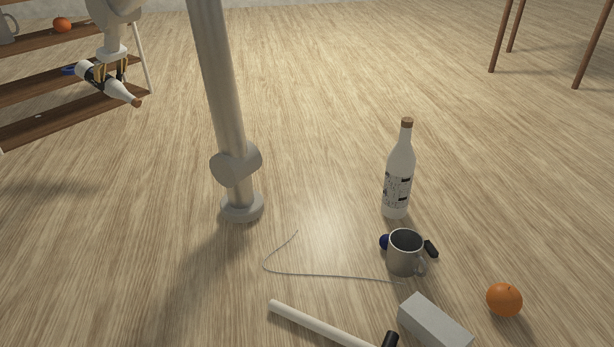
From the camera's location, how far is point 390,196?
1071 mm

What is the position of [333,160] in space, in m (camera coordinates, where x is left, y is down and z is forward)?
(-0.093, -0.047, 1.363)

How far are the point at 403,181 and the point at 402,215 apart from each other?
0.12 m

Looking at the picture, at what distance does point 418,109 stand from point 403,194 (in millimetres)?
734

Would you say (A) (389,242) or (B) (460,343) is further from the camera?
(A) (389,242)

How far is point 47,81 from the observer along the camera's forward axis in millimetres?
1547

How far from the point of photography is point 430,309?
2.661 ft

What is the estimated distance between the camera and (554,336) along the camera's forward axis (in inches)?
31.89

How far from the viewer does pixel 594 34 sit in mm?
1677

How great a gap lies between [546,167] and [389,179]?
643 mm

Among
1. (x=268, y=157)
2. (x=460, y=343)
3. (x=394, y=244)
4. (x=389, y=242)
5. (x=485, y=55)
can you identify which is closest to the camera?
(x=460, y=343)

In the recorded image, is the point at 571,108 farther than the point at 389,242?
Yes

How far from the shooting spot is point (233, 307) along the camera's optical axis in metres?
0.88

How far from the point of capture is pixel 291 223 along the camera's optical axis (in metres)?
1.10

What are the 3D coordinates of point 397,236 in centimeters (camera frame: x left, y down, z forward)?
(-22.7, 15.6, 96.5)

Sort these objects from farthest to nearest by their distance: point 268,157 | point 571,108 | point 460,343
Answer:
point 571,108
point 268,157
point 460,343

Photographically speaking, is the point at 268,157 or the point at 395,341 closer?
the point at 395,341

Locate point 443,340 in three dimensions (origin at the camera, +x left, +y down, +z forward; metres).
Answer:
(-0.266, 0.326, 0.753)

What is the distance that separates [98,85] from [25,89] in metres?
0.48

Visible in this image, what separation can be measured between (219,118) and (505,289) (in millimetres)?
753

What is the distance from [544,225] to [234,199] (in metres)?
0.87

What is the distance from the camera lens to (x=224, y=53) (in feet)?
2.84

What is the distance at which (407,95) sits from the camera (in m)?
1.79
